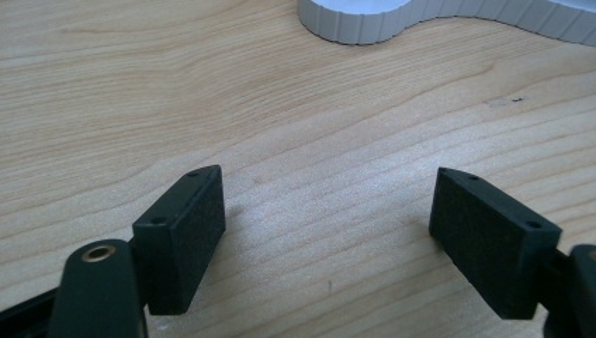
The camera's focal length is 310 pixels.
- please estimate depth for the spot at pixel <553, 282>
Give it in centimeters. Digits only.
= 6.9
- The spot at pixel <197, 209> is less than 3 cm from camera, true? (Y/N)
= N.
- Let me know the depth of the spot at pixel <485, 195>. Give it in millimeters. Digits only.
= 84
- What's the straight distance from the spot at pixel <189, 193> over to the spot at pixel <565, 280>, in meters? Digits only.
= 0.089
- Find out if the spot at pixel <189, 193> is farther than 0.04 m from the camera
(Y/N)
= Y.
